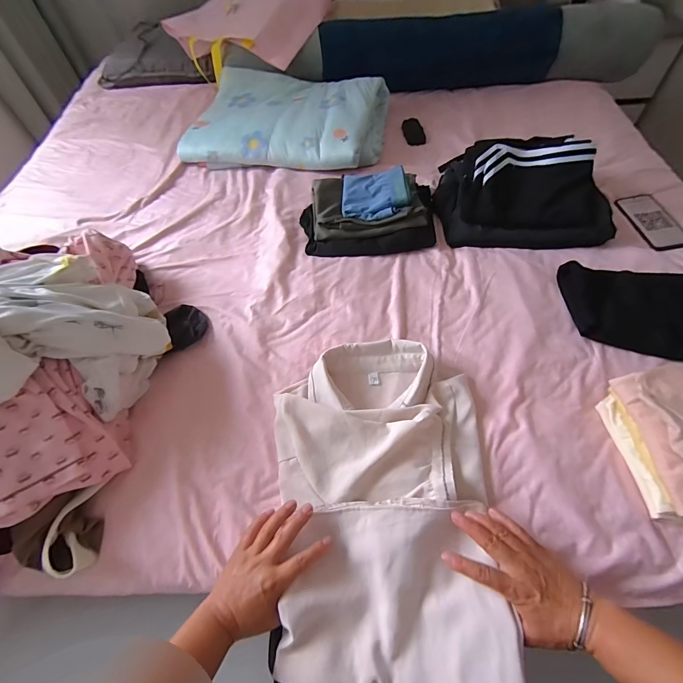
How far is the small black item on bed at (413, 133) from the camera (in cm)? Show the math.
Edge pixels: (413, 117), (413, 146)
True size ≈ 8.1 cm
Size in pixels = 146 − 117 = 29 px
Focal length ≈ 350 px
Depth = focal length × true size / size in pixels = 350 × 8.1 / 29 = 97.8 cm
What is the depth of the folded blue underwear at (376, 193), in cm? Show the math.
Edge pixels: (341, 195), (411, 195)
True size ≈ 14.9 cm
Size in pixels = 411 − 341 = 70 px
Depth = focal length × true size / size in pixels = 350 × 14.9 / 70 = 74.5 cm
